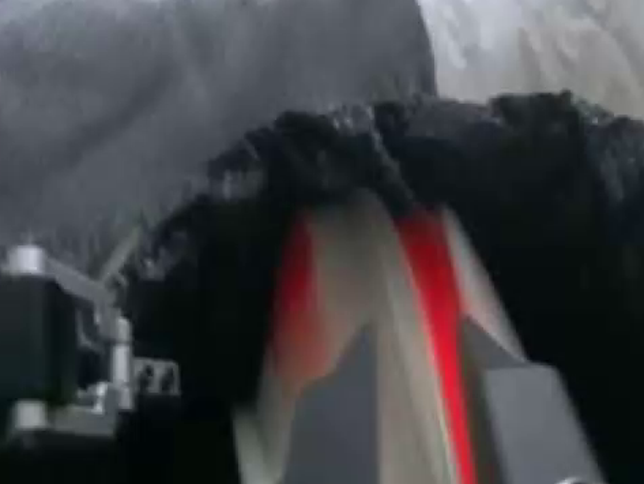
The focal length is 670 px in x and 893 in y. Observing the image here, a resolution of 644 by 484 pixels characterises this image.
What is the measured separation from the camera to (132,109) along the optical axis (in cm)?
55.3

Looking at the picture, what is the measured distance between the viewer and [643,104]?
74.2cm

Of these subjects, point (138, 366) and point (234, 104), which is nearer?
point (138, 366)

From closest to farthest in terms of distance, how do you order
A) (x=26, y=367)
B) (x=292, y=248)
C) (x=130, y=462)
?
(x=26, y=367), (x=130, y=462), (x=292, y=248)

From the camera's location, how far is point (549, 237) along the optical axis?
25.7 centimetres

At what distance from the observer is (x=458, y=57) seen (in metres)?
0.63

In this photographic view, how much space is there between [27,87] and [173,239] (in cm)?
33.2

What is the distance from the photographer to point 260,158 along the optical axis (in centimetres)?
27.1

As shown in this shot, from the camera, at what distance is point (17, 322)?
7.81 inches

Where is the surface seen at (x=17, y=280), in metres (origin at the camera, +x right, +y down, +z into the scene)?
(-0.088, 0.009, 0.201)

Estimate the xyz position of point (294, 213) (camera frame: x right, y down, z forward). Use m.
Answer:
(-0.010, -0.008, 0.276)

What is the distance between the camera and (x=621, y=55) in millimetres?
732

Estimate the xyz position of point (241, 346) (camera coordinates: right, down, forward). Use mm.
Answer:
(-32, 33, 278)

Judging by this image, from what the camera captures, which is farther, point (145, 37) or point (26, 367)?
point (145, 37)

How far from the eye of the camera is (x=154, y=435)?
0.803 feet

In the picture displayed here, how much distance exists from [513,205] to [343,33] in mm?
360

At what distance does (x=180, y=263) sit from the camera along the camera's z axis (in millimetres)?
264

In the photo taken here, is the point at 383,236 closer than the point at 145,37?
Yes

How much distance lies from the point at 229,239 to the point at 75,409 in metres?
0.08

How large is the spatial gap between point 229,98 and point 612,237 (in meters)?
0.38

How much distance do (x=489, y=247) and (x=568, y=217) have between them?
32mm

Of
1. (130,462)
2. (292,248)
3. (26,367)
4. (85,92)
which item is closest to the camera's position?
(26,367)
